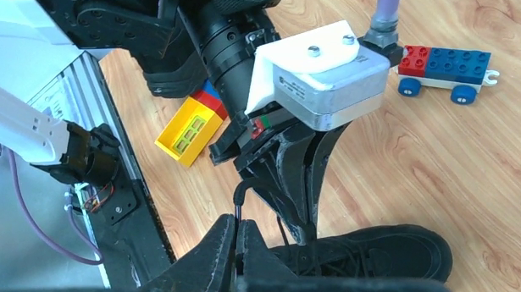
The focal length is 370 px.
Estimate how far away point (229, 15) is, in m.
0.234
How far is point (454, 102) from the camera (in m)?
0.458
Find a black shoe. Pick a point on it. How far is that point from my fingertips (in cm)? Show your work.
Where the fingertips would meet: pixel (237, 224), depth ~ 14.9 cm
Black shoe: pixel (384, 251), depth ~ 38.1 cm
Forward = object depth - fingertip depth = 38.1 - 14.9 = 23.2 cm
Right of the fingertips ~ 14.5 cm
Down from the fingertips ~ 5.8 cm
Distance = sqrt(forward**2 + right**2 + down**2) = sqrt(23.2**2 + 14.5**2 + 5.8**2) = 28.0 cm
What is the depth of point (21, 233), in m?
0.721
